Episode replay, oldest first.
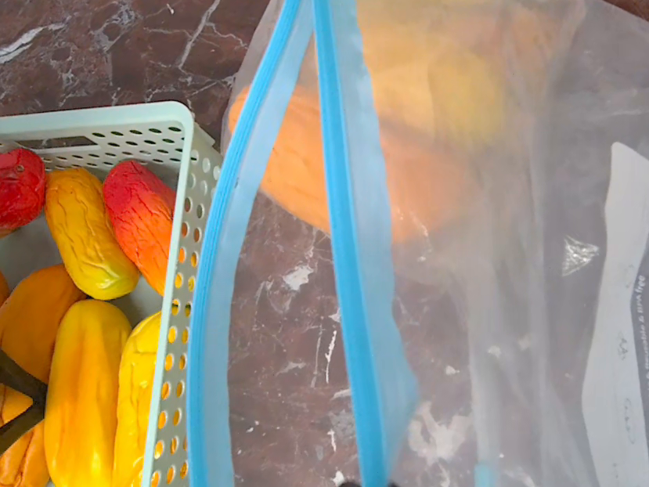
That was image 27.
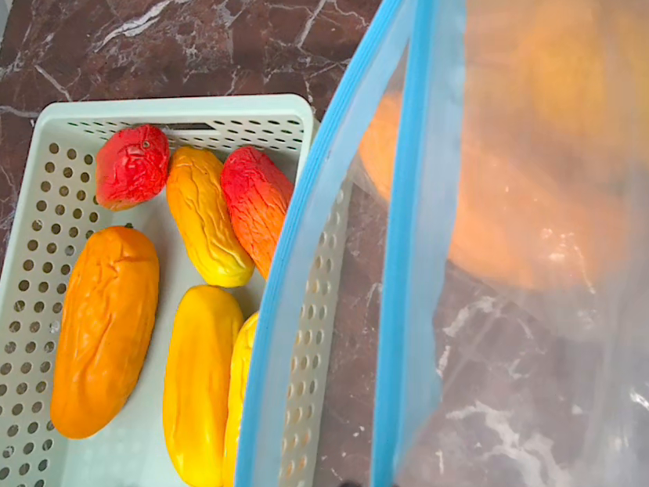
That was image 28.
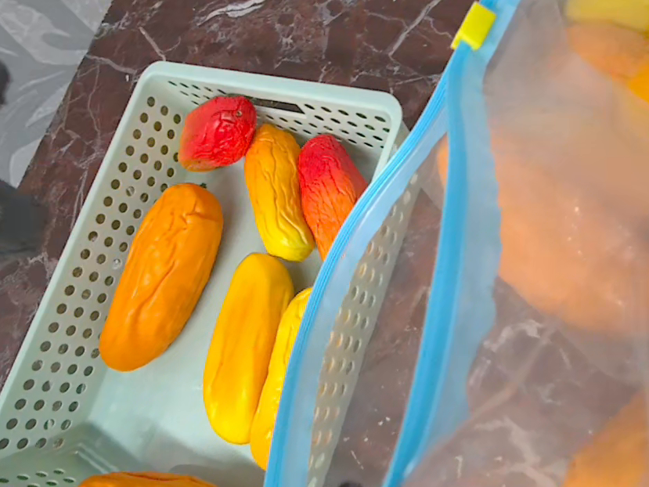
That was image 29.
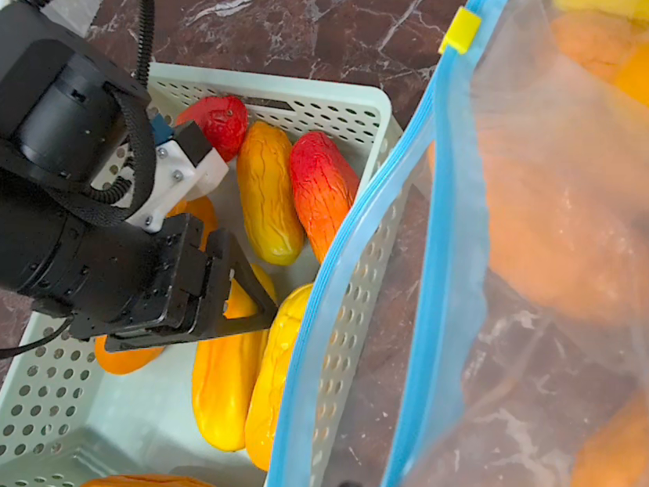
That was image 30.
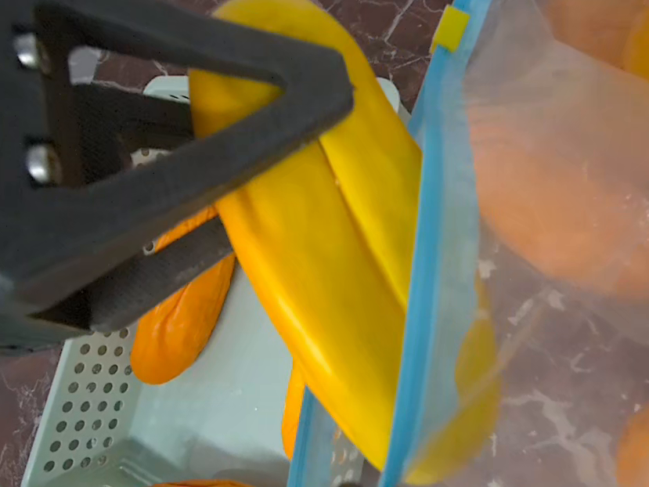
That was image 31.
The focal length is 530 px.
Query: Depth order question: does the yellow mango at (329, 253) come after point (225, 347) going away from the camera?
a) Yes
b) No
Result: b
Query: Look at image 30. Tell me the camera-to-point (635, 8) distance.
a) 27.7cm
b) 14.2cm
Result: a
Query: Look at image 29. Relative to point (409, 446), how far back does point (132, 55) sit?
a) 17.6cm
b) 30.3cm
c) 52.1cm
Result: c
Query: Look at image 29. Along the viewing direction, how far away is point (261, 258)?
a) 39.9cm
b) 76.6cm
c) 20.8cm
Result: a
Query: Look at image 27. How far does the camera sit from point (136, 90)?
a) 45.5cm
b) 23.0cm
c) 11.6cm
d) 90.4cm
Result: a
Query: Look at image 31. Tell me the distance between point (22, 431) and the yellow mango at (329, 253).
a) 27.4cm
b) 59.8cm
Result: b
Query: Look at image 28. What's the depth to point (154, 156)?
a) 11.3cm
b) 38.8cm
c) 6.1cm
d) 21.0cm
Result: b
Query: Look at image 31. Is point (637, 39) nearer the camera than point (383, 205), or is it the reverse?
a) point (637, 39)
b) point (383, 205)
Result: b
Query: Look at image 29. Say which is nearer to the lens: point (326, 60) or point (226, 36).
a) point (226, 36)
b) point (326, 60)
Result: b
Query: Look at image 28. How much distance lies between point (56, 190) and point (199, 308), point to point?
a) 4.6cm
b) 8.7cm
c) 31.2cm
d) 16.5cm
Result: d
